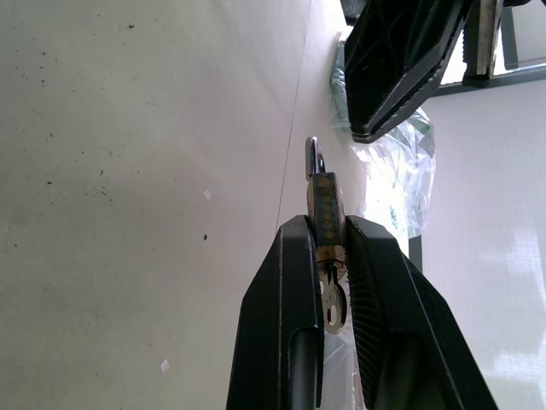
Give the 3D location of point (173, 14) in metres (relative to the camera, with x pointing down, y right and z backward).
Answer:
(-0.110, -0.055, -0.193)

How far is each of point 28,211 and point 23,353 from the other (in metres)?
0.049

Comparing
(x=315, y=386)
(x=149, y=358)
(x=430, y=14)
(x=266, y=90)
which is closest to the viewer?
(x=315, y=386)

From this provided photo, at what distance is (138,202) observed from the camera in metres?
0.166

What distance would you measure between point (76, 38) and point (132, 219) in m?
0.081

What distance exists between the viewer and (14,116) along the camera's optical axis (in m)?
0.117

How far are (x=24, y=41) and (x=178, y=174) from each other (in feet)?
0.301

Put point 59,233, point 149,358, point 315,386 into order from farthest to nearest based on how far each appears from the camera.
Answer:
1. point 149,358
2. point 59,233
3. point 315,386

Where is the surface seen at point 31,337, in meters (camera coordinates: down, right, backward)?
(0.048, -0.085, -0.118)

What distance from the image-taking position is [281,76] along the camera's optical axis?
34.0cm

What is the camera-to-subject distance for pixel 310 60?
1.402ft

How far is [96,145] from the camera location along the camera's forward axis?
146 millimetres

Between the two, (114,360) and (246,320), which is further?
(114,360)

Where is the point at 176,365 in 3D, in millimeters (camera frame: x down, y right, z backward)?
(89, -51, -185)

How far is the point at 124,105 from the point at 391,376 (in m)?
0.157

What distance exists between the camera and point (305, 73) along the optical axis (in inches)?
16.10

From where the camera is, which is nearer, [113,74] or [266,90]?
[113,74]

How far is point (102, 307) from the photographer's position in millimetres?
146

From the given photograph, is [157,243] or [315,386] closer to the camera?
[315,386]

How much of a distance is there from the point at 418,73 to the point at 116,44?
13.4 centimetres

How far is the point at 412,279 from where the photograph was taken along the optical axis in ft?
0.217

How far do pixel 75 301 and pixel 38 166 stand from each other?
55 mm

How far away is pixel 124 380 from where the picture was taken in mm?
152
